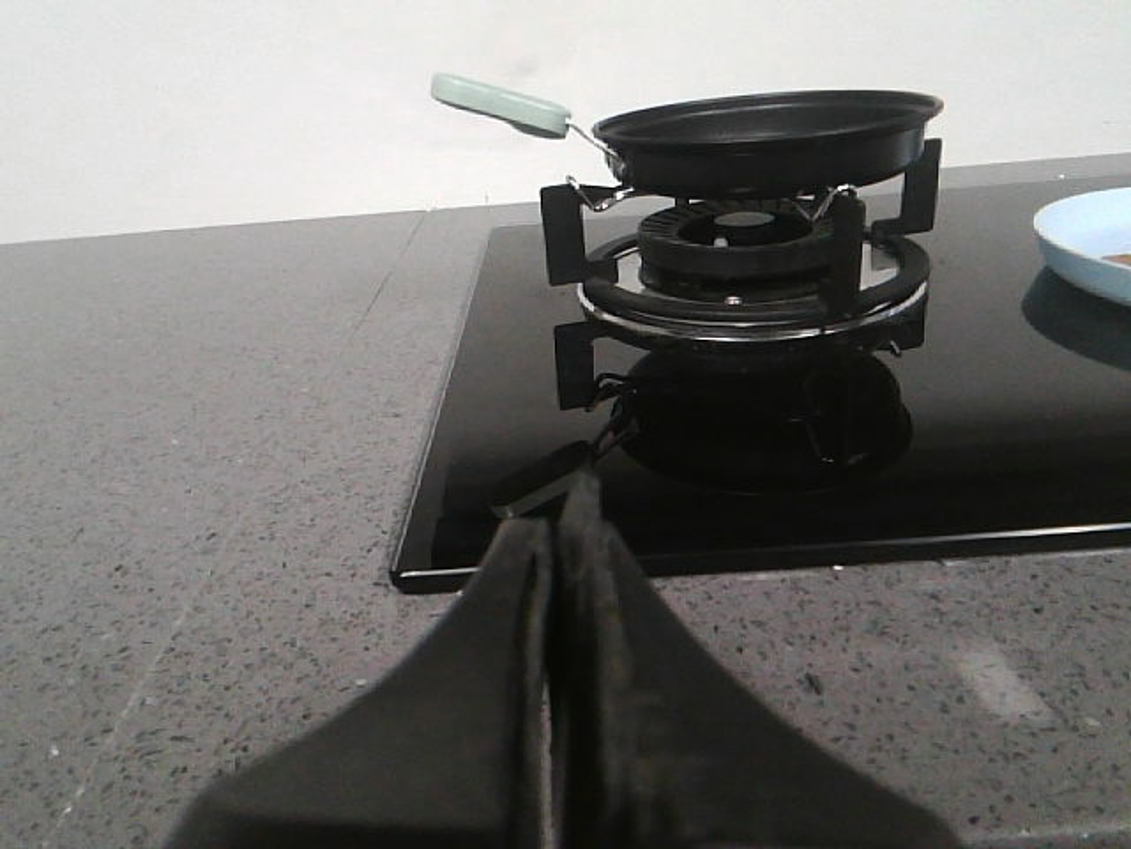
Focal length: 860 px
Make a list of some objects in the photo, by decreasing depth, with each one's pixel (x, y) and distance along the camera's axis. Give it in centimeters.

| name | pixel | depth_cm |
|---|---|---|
| light blue plate | [1075, 234] | 45.8 |
| black frying pan | [764, 145] | 35.5 |

